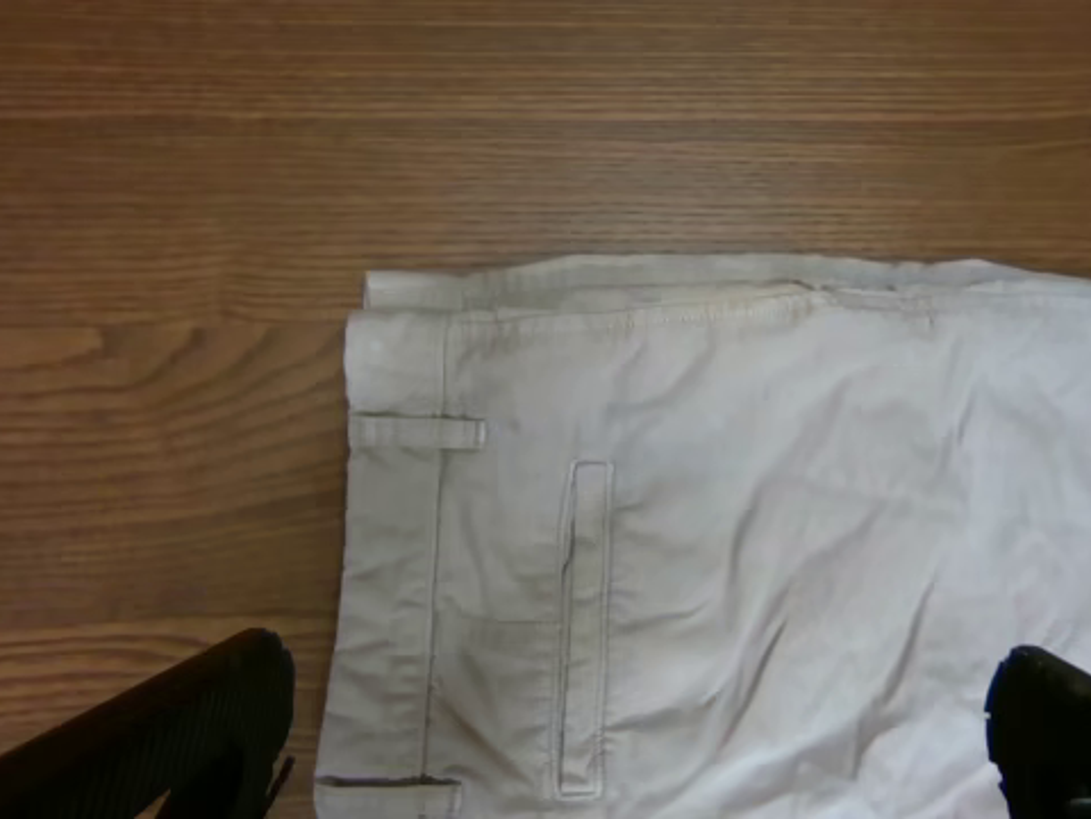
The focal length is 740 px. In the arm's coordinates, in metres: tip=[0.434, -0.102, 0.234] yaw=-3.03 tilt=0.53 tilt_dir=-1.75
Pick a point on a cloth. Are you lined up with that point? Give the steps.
Cloth: at (751, 481)
Going straight down, the gripper lands at: (557, 509)
Gap right in the image: about 0.089 m
Gap up in the image: about 0.013 m
Image right, in the arm's axes = (cos(yaw), sin(yaw)) = (cos(-3.03), sin(-3.03)) = (-0.994, -0.111)
Image up, in the arm's axes = (-sin(yaw), cos(yaw)) = (0.111, -0.994)
Move = gap right * image right + gap up * image up = 0.089 * (-0.994, -0.111) + 0.013 * (0.111, -0.994) = (-0.087, -0.023) m
New position = tip + move = (0.434, -0.102) + (-0.087, -0.023) = (0.347, -0.125) m
Length of the move = sqrt((-0.087)^2 + (-0.023)^2) = 0.090 m
Lined up (within 0.02 m)? 0.090 >= 0.02, so no
